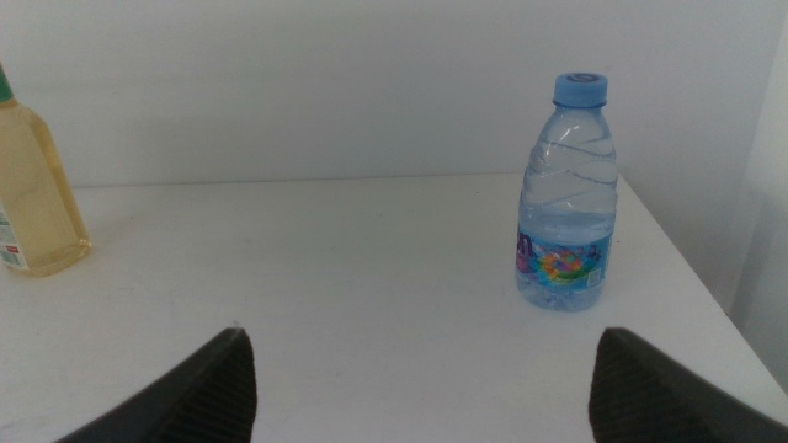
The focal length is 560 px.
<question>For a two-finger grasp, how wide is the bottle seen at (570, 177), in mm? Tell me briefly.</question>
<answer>About 61 mm across.</answer>
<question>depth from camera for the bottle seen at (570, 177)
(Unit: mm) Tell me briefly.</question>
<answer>Roughly 357 mm from the viewpoint.</answer>
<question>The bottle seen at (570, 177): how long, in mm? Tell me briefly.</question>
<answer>close to 165 mm</answer>
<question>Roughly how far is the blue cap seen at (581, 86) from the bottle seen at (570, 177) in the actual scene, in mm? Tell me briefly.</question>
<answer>Looks like 58 mm.</answer>
